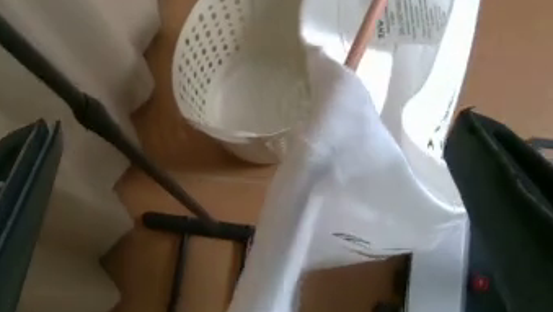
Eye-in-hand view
Operator: Say whether the spot at (216, 33) is located less than 3 m from the camera that shot this.
Robot: Yep
Operator: Which one is less deep in the scene, the spot at (75, 157) or the spot at (238, 56)?
Robot: The spot at (75, 157)
Operator: Find the distance between the spot at (258, 123) and the camera. A rough figure will do.
Robot: ~1.4 m
Operator: Compute the depth of the spot at (212, 26) in camera coordinates. A rough figure will do.
Robot: ~1.3 m
Operator: From this vantage point, how far off is the spot at (216, 26)? A rough figure will do.
Robot: ~1.3 m
